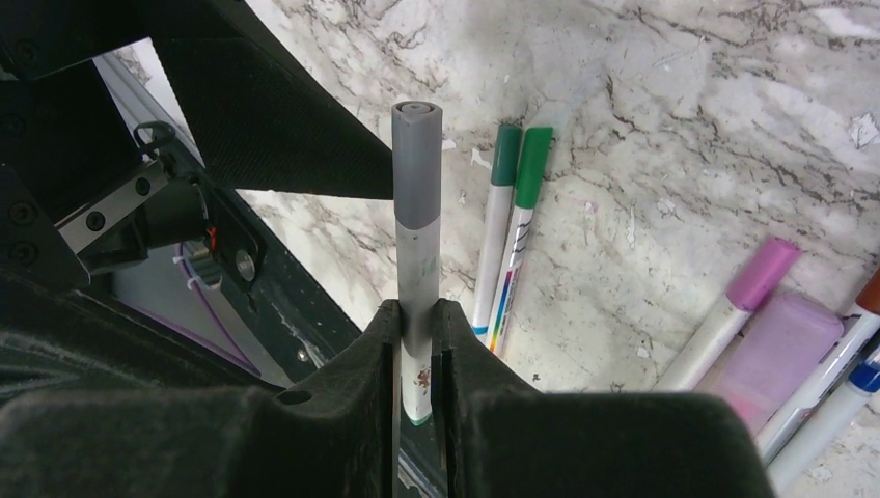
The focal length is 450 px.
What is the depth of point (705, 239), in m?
0.192
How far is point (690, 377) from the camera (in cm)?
20.0
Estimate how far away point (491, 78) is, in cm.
23.2
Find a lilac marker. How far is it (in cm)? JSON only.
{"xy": [765, 270], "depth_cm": 17.4}
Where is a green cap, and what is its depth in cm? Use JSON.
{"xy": [539, 135], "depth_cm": 21.5}
